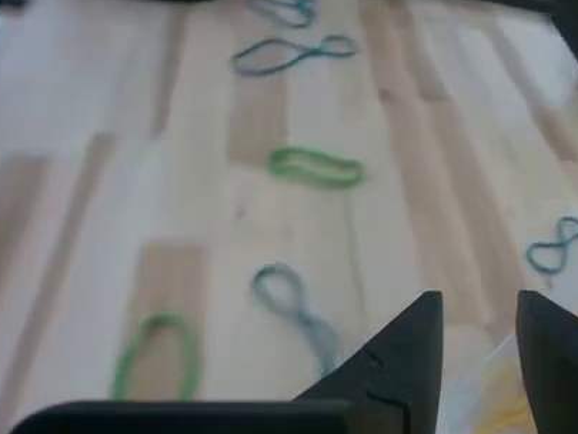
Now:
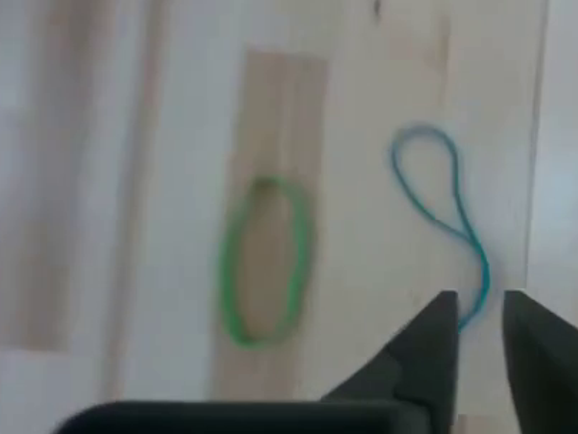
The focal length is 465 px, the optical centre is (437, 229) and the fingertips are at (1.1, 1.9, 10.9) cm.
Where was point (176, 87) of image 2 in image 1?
[78, 267]
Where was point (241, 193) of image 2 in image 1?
[135, 333]
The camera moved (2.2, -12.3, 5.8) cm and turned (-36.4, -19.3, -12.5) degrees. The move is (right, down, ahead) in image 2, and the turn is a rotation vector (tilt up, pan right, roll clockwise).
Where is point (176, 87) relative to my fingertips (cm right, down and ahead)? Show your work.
Match in image 1: (78, 267)
Lens distortion: small
With the camera's turn undone = (78, 267) rotated by (36.4, 19.3, 12.5) degrees = (273, -105)
Shift in y = -105 − 87 = -192 px
Pixels from centre = -105 − 229 = -334 px
Depth = (focal length × move down − pixels from centre × move ahead) ÷ shift = (465 × (-12.3) − (-334) × 5.8) ÷ (-192) = (-5719.5 − (-1937.2)) ÷ (-192) = -3782.3 ÷ (-192) = 19.7 cm
Right of the camera ≈ -11.2 cm
Down from the camera ≈ -6.1 cm
From the fingertips = (right, down, depth) − fingertips = (-11.2, -6.1, 19.7) − (1.1, 1.9, 10.9) = (-12.3, -8.0, 8.8) cm
Would the fingertips close on that exact spot? no
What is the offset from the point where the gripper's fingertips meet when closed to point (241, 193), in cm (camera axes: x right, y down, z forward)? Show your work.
Match in image 1: (135, 333)
Lens distortion: small
With the camera's turn undone = (135, 333) rotated by (36.4, 19.3, 12.5) degrees = (326, -21)
Shift in y = -21 − 193 = -214 px
Pixels from centre = -21 − 229 = -250 px
Depth = (focal length × move down − pixels from centre × move ahead) ÷ shift = (465 × (-12.3) − (-250) × 5.8) ÷ (-214) = (-5719.5 − (-1450)) ÷ (-214) = -4269.5 ÷ (-214) = 20.0 cm
Right of the camera = (x − centre x) × depth ÷ focal length = (241 − 437) × 20.0 ÷ 465 = -8.4 cm
Down from the camera = (y − centre y) × depth ÷ focal length = (193 − 229) × 20.0 ÷ 465 = -1.5 cm
From the fingertips = (right, down, depth) − fingertips = (-8.4, -1.5, 20.0) − (1.1, 1.9, 10.9) = (-9.5, -3.4, 9.1) cm
Would the fingertips close on that exact spot? no
